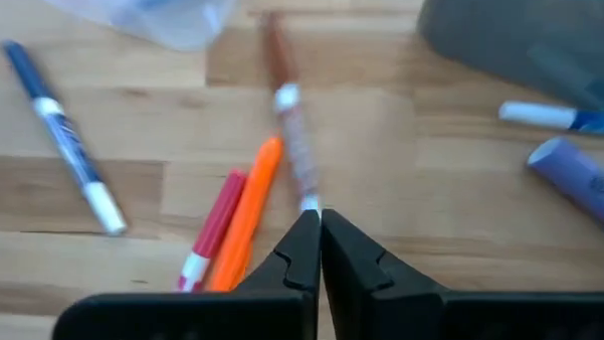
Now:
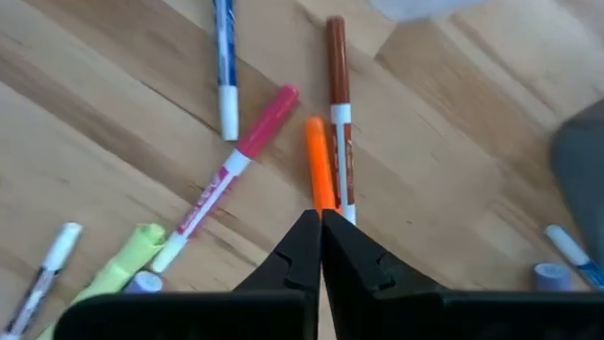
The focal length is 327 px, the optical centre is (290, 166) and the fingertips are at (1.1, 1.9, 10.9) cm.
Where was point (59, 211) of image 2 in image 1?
out of view
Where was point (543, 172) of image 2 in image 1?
[441, 67]
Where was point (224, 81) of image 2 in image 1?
[82, 183]
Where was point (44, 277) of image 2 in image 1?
out of view
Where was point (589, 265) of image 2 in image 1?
[582, 117]
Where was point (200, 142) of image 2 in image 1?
[92, 252]
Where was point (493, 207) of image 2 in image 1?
[422, 131]
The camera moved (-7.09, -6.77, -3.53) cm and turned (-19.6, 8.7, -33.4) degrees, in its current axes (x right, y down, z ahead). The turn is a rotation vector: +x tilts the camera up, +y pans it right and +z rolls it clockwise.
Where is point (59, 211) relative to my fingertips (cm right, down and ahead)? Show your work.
Same point in image 1: out of view, so can't triangulate
Depth by eye ≈ 19.1 cm
Right of the camera = (x − centre x) × depth ÷ focal length = (59 − 290) × 19.1 ÷ 327 = -13.5 cm
Down from the camera = (y − centre y) × depth ÷ focal length = (211 − 166) × 19.1 ÷ 327 = 2.6 cm
Offset = (right, down, depth) − fingertips = (-13.5, 2.6, 19.1) − (1.1, 1.9, 10.9) = (-14.6, 0.7, 8.2) cm
Between the fingers? no
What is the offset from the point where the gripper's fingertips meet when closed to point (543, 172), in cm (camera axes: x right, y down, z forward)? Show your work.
Same point in image 1: (441, 67)
Lens distortion: small
Corrected for the turn = (441, 67) rotated by (19.6, -8.7, 33.4) degrees = (463, 44)
Disparity in y = 44 − 172 = -128 px
Pixels from centre = 44 − 166 = -122 px
Depth = (focal length × move down − pixels from centre × move ahead) ÷ disparity = (327 × (-6.77) − (-122) × (-3.53)) ÷ (-128) = (-2213.79 − 430.66) ÷ (-128) = -2644.45 ÷ (-128) = 20.7 cm
Right of the camera ≈ 16.2 cm
Down from the camera ≈ 0.4 cm
Offset = (right, down, depth) − fingertips = (16.2, 0.4, 20.7) − (1.1, 1.9, 10.9) = (15.1, -1.5, 9.8) cm
Between the fingers? no
